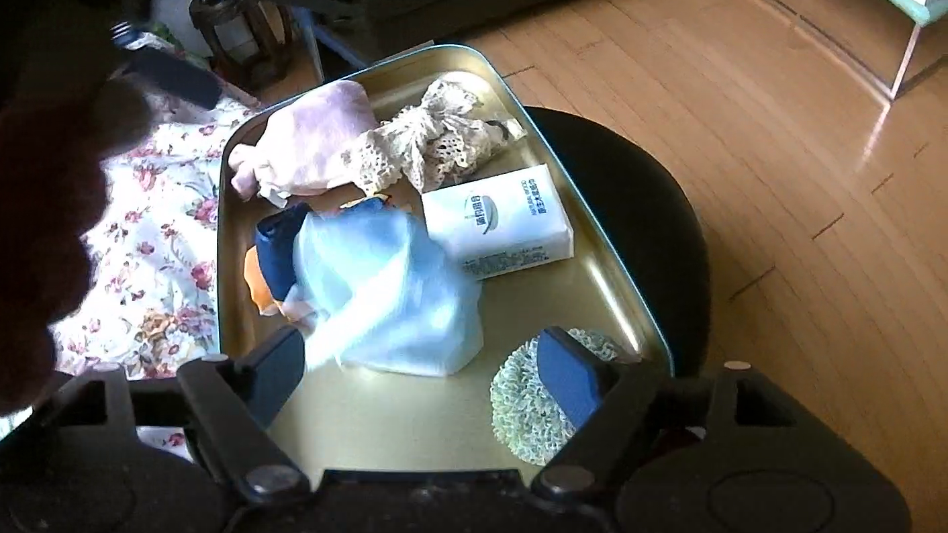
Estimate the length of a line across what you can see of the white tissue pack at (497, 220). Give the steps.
Physical span ≈ 5.2 cm
Opposite edges: (486, 177), (510, 271)
Span in pixels = √((510 − 486)² + (271 − 177)²) = 97 px
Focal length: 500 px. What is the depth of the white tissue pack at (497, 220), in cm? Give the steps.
Distance from the camera = focal length × physical span / span in pixels = 500 × 5.2 / 97 = 26.8 cm
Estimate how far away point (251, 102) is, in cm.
52.9
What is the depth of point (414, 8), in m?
0.891
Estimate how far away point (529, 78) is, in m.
0.901
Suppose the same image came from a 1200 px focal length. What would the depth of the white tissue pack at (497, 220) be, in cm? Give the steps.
Distance from the camera = focal length × physical span / span in pixels = 1200 × 5.2 / 97 = 64.3 cm
